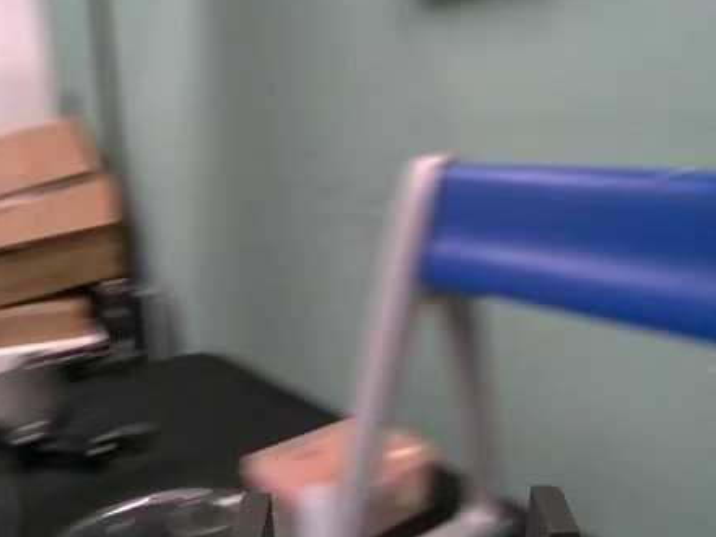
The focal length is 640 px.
Is the spot at pixel (126, 52) more in the foreground than the spot at pixel (510, 480)? Reply YES or NO.
Answer: NO
How long would a straight line from the spot at pixel (83, 204) to the spot at pixel (126, 52) be? Round it.
Answer: 42 centimeters
Estimate the distance from the camera to the spot at pixel (83, 204). Round it.
Answer: 174 centimeters
Checking: how far is the spot at pixel (510, 480) from the spot at pixel (251, 316)? Round it.
Answer: 72 centimeters
Determine the distance from the spot at pixel (466, 469) to the spot at pixel (606, 77). Round it.
Answer: 57 centimeters
At what distance from the camera does the spot at pixel (606, 77) appear? Round it.
Answer: 68 centimeters
Which one is closer up, the spot at pixel (251, 316) or the spot at pixel (360, 528)?
Answer: The spot at pixel (360, 528)
Find the depth of the spot at pixel (466, 469). Round it.
Answer: 93 centimeters
